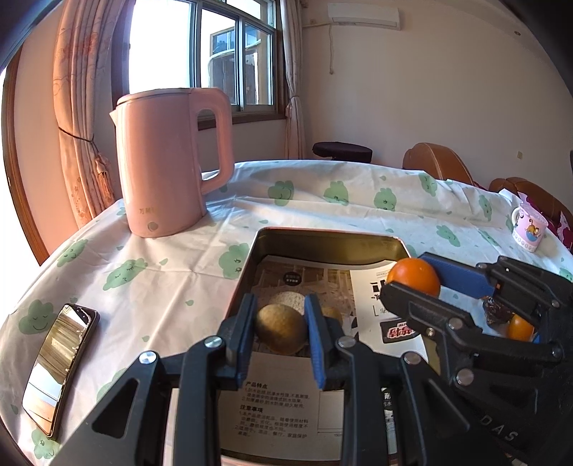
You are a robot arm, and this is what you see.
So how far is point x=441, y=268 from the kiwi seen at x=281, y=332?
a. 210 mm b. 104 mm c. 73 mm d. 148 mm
b. 104 mm
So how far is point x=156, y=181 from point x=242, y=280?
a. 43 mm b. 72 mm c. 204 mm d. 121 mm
c. 204 mm
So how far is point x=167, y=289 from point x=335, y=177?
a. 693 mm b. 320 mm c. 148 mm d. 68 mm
b. 320 mm
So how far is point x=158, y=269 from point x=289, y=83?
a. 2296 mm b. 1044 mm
a. 2296 mm
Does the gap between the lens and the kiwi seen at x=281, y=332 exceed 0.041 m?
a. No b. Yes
b. Yes
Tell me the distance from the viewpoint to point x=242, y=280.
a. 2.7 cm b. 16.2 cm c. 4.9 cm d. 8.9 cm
b. 16.2 cm
